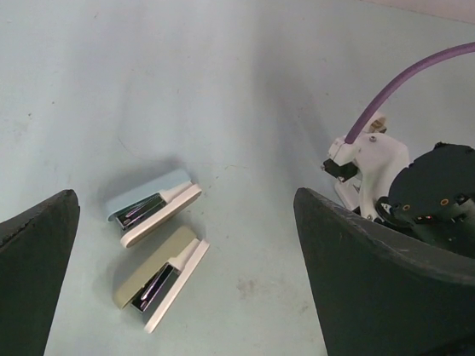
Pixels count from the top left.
### Next: overall length of the stapler at (150, 289). Round it.
9 cm.

### Estimate the distance from the camera to the stapler at (150, 289). Round it.
35 cm.

### open gripper how much for the stapler at (150, 289)? Round it.
4 cm.

